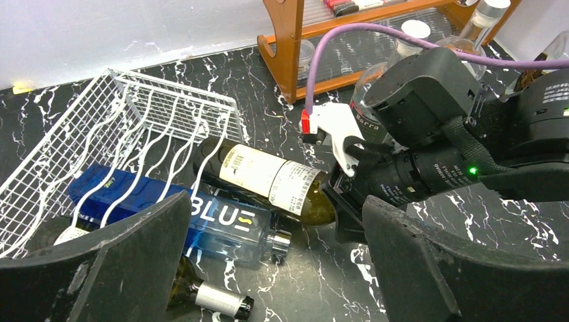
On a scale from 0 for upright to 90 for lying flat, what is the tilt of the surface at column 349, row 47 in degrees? 90
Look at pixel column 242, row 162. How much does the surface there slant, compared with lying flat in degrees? 12
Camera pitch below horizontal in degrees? 60
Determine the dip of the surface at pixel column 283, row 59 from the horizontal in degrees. 89
